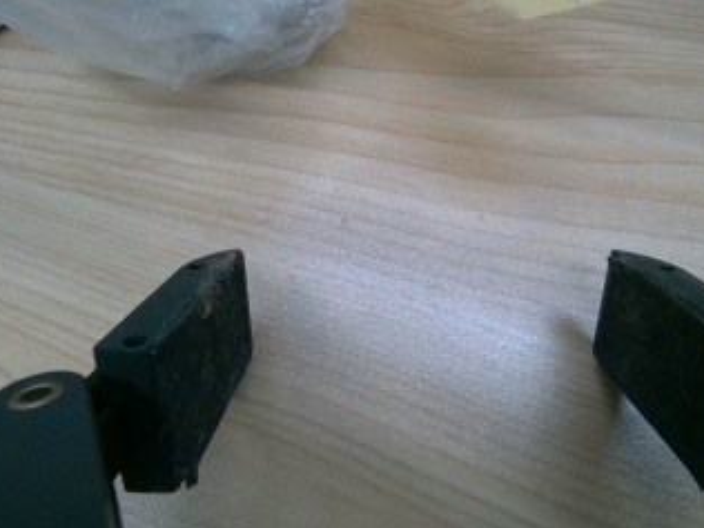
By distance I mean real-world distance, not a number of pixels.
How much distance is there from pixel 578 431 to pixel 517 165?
0.07 meters

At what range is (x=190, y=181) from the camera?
0.13 metres

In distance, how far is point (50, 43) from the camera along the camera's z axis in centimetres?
14.2

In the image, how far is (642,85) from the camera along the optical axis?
13.7 cm

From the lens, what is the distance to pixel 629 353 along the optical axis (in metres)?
0.08

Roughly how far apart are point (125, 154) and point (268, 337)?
0.219ft

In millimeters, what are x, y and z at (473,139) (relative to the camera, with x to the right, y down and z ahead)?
(33, -34, 130)

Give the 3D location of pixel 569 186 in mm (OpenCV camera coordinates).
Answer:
(56, -20, 121)

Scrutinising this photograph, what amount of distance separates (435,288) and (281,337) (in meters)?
0.04

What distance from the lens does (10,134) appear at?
0.14 m

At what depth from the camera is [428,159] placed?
12.7cm

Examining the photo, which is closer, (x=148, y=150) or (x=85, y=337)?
(x=85, y=337)

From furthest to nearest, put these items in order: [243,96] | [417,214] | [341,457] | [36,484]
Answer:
[243,96] → [417,214] → [341,457] → [36,484]

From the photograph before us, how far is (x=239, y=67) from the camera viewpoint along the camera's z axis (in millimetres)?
144

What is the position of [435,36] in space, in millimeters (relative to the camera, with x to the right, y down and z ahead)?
(26, -71, 150)

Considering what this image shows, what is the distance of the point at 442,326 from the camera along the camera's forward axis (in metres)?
0.10

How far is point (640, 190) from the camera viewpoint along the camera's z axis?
120 millimetres

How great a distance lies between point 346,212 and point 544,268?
0.162ft

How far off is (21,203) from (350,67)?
9.5 centimetres

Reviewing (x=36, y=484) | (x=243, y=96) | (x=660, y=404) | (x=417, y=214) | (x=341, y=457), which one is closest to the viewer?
(x=36, y=484)

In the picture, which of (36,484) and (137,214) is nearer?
(36,484)

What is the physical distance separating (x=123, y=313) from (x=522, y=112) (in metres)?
0.11

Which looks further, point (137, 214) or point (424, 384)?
point (137, 214)
